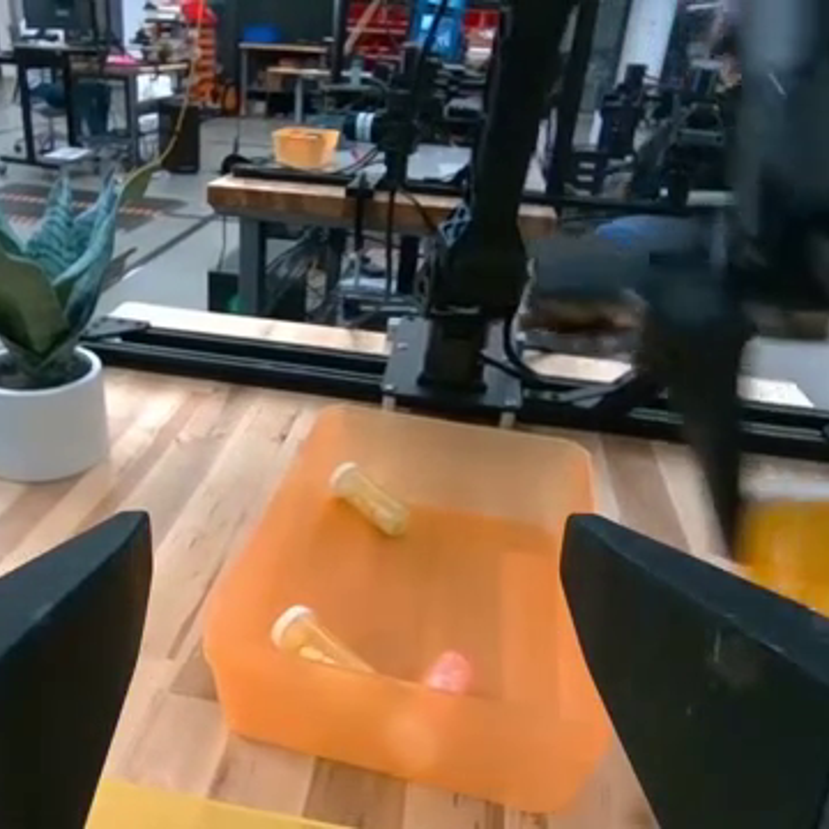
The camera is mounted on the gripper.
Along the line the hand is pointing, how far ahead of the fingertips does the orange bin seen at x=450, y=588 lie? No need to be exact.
33 cm
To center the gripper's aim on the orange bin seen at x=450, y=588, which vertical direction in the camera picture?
Down
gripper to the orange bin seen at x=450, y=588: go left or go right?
Right
